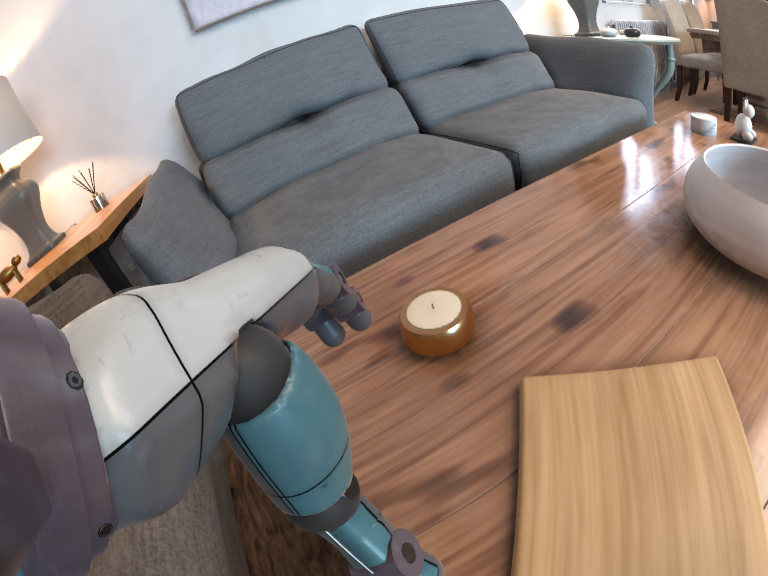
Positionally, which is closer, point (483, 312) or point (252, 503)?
point (483, 312)

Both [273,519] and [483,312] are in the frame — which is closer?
[483,312]

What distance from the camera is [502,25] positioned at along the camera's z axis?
1.511m

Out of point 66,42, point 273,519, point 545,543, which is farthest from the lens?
point 66,42

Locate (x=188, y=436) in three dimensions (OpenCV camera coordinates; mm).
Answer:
(-42, 32, 66)

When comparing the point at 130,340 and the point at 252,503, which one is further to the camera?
the point at 252,503

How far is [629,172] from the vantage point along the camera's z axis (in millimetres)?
751

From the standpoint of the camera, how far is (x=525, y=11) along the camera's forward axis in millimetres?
1794

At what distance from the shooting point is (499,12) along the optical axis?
1515mm

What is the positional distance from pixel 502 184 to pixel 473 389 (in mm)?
777

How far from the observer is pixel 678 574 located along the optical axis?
0.568ft

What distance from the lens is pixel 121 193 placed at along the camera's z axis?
131.0cm

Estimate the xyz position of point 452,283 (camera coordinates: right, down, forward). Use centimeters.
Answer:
(11.9, -0.8, 62.5)

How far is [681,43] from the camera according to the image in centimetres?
199.3

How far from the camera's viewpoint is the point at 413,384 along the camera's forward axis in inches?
18.94

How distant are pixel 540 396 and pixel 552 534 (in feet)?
0.540

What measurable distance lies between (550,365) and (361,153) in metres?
1.127

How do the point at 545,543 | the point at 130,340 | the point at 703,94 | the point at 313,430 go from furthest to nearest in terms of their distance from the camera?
the point at 703,94
the point at 545,543
the point at 313,430
the point at 130,340

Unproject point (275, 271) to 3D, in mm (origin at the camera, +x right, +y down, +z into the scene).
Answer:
(-38, -6, 122)

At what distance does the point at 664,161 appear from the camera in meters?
0.749

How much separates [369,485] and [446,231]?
0.544m

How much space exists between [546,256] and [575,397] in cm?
30.7

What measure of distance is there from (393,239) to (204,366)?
0.893 m
